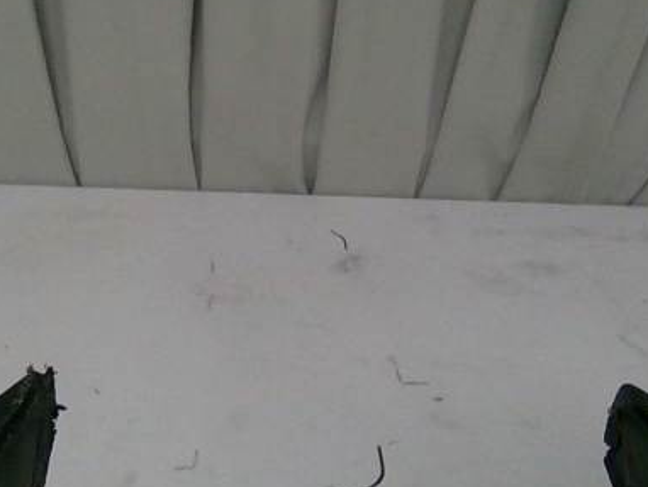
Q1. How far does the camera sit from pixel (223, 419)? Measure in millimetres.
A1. 432 millimetres

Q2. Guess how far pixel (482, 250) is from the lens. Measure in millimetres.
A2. 640 millimetres

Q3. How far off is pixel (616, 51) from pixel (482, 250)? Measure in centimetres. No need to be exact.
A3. 21 centimetres

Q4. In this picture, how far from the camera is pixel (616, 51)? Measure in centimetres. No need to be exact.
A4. 60 centimetres

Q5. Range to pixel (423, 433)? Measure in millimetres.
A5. 440 millimetres

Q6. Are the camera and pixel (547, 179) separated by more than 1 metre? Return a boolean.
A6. false

